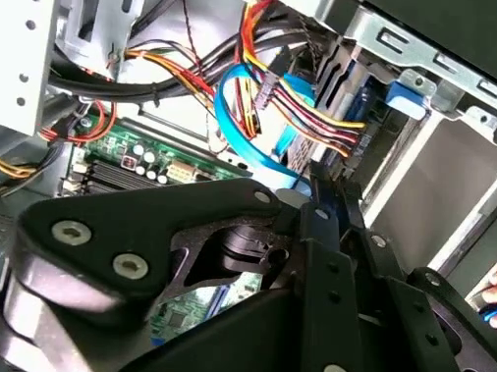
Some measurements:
What is the depth value of the blue plastic latch located at column 402, row 97, in centimetres? A rough figure will do.
Answer: 16 centimetres
